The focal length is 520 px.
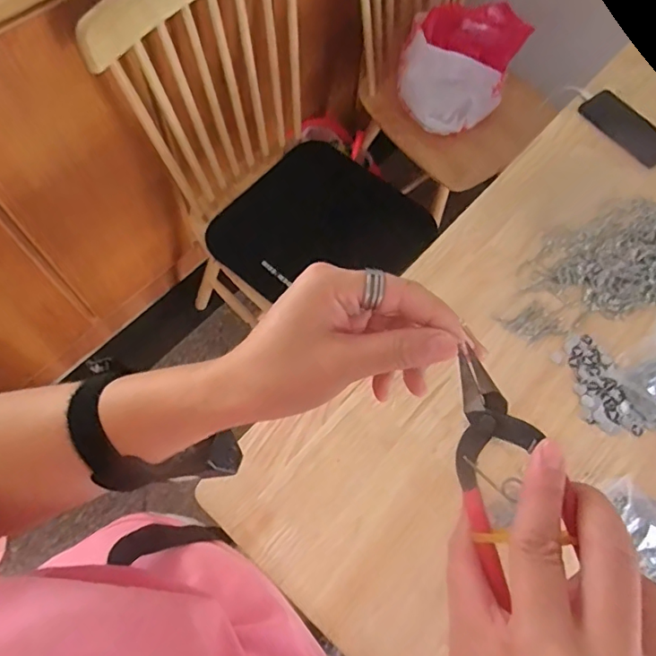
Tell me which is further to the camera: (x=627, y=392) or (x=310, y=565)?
(x=627, y=392)

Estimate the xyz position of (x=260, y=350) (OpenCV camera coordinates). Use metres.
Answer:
(-0.033, 0.011, 0.255)

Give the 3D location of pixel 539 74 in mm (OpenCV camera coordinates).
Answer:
(519, -620, 1261)

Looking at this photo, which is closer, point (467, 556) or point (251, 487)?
point (467, 556)

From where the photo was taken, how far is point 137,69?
0.806 metres

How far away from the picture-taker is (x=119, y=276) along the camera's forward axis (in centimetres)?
118.1

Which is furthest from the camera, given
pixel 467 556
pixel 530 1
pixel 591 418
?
pixel 530 1

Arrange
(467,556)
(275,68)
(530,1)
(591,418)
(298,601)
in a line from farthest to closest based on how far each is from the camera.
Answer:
(530,1), (275,68), (591,418), (298,601), (467,556)

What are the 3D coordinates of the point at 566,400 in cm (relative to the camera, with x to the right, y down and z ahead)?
(29.9, 9.0, 65.0)

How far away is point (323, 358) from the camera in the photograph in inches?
9.64

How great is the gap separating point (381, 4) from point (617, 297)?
2.653 ft

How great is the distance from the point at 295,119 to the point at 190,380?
97.7cm

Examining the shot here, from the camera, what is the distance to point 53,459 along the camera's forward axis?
0.291 meters

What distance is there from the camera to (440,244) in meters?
0.738

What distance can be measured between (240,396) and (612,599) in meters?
0.174

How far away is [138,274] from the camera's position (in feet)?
4.047

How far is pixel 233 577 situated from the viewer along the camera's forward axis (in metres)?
0.440

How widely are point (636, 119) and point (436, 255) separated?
45.3cm

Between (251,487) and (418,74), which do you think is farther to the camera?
(418,74)

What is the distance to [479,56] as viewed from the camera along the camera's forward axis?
114.1 cm

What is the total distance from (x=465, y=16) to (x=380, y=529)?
1024 millimetres

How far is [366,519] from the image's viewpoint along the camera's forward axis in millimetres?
582

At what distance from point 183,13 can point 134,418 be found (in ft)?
2.555
